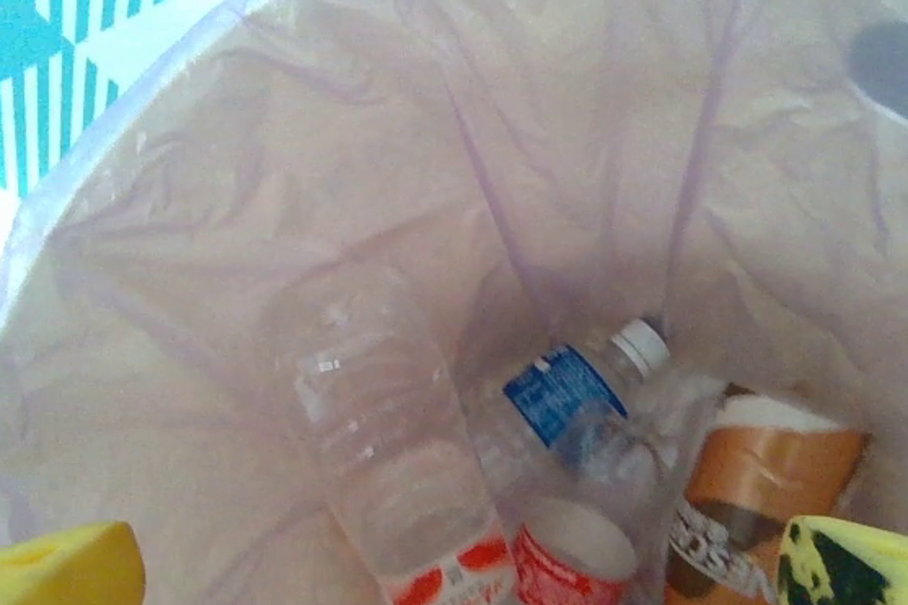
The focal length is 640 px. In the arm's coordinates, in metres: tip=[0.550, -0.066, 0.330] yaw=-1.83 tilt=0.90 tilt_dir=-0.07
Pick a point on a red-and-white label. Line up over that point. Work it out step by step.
Red-and-white label: pixel (579, 602)
Where the gripper would land: (571, 582)
Gap right in the image ~ 0.002 m
Gap up in the image ~ -0.009 m
Image right, in the arm's axes = (cos(yaw), sin(yaw)) = (cos(-1.83), sin(-1.83)) = (-0.256, -0.967)
Image up, in the arm's axes = (-sin(yaw), cos(yaw)) = (0.967, -0.256)
Move = gap right * image right + gap up * image up = 0.002 * (-0.256, -0.967) + (-0.009) * (0.967, -0.256) = (-0.009, 0.000) m
New position = tip + move = (0.550, -0.066) + (-0.009, 0.000) = (0.541, -0.066) m
Length of the move = sqrt((-0.009)**2 + 0.000**2) = 0.009 m
Lined up already (within 0.02 m)? 0.009 < 0.02, so yes
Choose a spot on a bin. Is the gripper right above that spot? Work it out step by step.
Bin: pixel (579, 123)
Where the gripper would land: (571, 582)
Gap right in the image ~ 0.025 m
Gap up in the image ~ 0.135 m
Image right, in the arm's axes = (cos(yaw), sin(yaw)) = (cos(-1.83), sin(-1.83)) = (-0.256, -0.967)
Image up, in the arm's axes = (-sin(yaw), cos(yaw)) = (0.967, -0.256)
Move = gap right * image right + gap up * image up = 0.025 * (-0.256, -0.967) + 0.135 * (0.967, -0.256) = (0.124, -0.059) m
New position = tip + move = (0.550, -0.066) + (0.124, -0.059) = (0.674, -0.125) m
Length of the move = sqrt(0.124**2 + (-0.059)**2) = 0.137 m
Lined up (within 0.02 m)? 0.137 >= 0.02, so no
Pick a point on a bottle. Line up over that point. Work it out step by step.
Bottle: pixel (387, 441)
Where the gripper would land: (571, 582)
Gap right in the image ~ -0.058 m
Gap up in the image ~ 0.050 m
Image right, in the arm's axes = (cos(yaw), sin(yaw)) = (cos(-1.83), sin(-1.83)) = (-0.256, -0.967)
Image up, in the arm's axes = (-sin(yaw), cos(yaw)) = (0.967, -0.256)
Move = gap right * image right + gap up * image up = -0.058 * (-0.256, -0.967) + 0.050 * (0.967, -0.256) = (0.063, 0.043) m
New position = tip + move = (0.550, -0.066) + (0.063, 0.043) = (0.613, -0.023) m
Length of the move = sqrt(0.063**2 + 0.043**2) = 0.076 m
Lined up already (within 0.02 m)? 0.076 >= 0.02, so no
